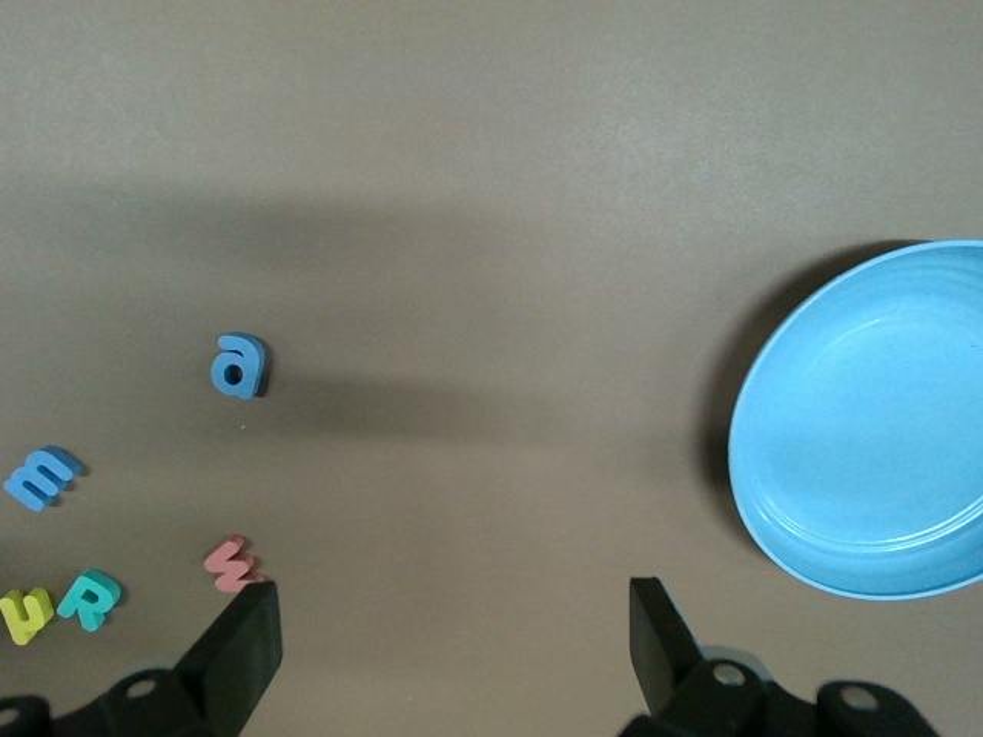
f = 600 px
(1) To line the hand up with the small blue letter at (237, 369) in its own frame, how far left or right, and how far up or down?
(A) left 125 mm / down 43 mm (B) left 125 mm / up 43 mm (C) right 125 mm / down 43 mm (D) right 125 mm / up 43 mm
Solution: (B) left 125 mm / up 43 mm
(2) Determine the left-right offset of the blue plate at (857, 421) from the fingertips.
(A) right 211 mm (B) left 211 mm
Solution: (A) right 211 mm
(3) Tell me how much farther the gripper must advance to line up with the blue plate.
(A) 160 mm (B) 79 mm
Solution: (A) 160 mm
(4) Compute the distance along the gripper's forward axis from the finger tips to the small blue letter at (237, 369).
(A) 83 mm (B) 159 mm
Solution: (B) 159 mm
